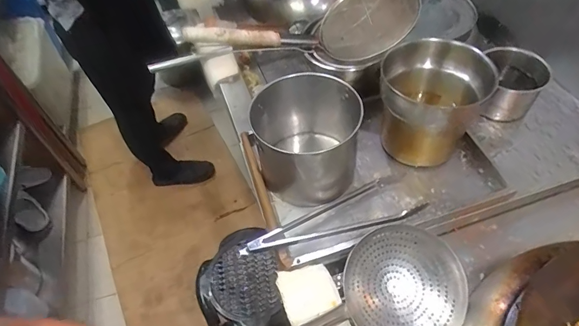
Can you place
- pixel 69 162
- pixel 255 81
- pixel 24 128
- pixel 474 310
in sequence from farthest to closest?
pixel 69 162
pixel 24 128
pixel 255 81
pixel 474 310

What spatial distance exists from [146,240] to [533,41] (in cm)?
159.7

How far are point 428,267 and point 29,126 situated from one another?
1560mm

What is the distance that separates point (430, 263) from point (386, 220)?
0.12 meters

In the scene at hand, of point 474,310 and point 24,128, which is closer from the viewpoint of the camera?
point 474,310

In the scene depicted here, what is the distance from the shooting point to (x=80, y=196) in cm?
180.7

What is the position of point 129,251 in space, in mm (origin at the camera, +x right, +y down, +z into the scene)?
(-686, 381, 1661)

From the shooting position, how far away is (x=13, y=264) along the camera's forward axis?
137.3 cm

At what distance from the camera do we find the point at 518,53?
38.06 inches

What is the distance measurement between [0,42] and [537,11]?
2.19m

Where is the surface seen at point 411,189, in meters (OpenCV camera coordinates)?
(0.282, 0.061, 0.896)

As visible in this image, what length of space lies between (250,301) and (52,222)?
1001 mm

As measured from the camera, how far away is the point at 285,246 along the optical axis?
781 mm

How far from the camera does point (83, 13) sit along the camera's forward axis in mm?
1175

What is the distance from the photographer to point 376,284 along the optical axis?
803 millimetres

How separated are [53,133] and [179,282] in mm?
823

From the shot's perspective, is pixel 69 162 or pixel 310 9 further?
pixel 69 162

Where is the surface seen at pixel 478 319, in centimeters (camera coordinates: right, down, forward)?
(34.2, 28.3, 70.2)

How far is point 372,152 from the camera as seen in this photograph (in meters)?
0.95

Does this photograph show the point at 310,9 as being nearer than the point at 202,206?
Yes

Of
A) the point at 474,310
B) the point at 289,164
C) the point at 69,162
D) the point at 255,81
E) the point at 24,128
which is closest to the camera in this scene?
the point at 474,310

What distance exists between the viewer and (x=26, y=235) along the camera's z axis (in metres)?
1.53

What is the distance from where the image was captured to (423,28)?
3.600 feet
